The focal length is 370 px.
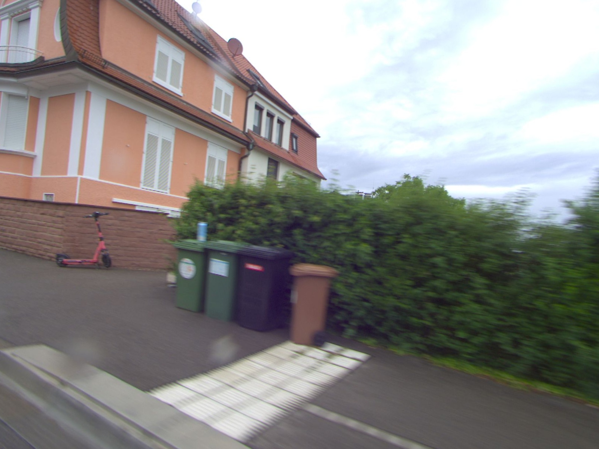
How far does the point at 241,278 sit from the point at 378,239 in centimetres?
193

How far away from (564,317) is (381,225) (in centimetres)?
217

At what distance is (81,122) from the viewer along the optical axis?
11920 millimetres

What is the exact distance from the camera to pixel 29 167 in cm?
1294

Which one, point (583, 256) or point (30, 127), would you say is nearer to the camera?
point (583, 256)

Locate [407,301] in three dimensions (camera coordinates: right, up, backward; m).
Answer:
(1.35, -0.93, -4.64)

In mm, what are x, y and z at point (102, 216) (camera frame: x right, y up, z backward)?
(-4728, 182, -8812)

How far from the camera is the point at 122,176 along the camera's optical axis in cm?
1316

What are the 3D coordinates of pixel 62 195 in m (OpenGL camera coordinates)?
(-7.74, 0.92, -12.05)

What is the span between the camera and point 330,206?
16.4ft

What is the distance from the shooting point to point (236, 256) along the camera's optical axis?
498cm

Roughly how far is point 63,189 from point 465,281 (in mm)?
12389

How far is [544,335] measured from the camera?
412 centimetres

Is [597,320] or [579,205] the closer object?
[597,320]

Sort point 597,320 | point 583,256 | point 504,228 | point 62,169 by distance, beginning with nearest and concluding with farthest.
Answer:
point 597,320 < point 583,256 < point 504,228 < point 62,169

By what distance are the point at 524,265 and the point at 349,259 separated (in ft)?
6.71

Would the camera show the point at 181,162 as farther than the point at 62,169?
Yes

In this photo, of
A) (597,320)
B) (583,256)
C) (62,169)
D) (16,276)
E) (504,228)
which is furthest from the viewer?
(62,169)

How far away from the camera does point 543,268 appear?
4331mm

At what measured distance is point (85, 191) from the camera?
39.0 ft

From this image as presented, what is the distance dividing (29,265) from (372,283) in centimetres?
745

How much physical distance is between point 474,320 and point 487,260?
2.31 ft

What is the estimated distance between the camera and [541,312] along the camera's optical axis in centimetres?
423
